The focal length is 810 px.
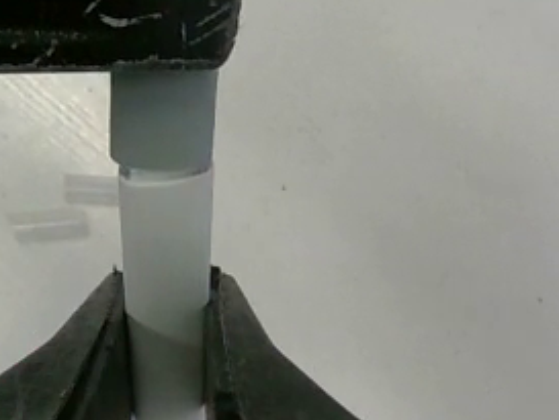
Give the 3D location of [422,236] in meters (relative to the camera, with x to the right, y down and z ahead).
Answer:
(0.083, 0.016, 0.486)

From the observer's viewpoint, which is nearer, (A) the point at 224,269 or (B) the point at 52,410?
(B) the point at 52,410

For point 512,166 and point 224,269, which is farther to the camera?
point 512,166

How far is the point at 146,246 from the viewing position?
113 millimetres

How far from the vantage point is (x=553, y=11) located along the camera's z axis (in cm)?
51.4

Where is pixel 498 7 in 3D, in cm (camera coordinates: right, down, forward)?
(13.4, -12.5, 50.8)

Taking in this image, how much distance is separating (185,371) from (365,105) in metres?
0.37

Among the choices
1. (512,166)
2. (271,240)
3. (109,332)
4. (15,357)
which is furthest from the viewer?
(512,166)

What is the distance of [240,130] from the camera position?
472 millimetres

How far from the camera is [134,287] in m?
0.12

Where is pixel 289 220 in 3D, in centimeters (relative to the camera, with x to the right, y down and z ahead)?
(0.5, 0.6, 47.2)

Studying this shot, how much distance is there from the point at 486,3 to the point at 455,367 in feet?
0.73

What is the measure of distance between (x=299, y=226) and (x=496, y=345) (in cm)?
13.6

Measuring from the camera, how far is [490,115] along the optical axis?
1.642 ft

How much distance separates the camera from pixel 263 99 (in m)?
0.48

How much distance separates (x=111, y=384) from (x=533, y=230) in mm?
431

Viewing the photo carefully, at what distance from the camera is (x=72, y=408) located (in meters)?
0.08

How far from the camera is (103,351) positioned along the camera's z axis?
10.4cm

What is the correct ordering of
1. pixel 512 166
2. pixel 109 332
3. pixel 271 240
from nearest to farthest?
pixel 109 332 < pixel 271 240 < pixel 512 166

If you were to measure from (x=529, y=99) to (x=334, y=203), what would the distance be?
139mm

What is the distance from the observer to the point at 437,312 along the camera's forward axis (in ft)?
1.59

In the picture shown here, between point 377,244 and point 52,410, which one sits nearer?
point 52,410

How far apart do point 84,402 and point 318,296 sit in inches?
15.26
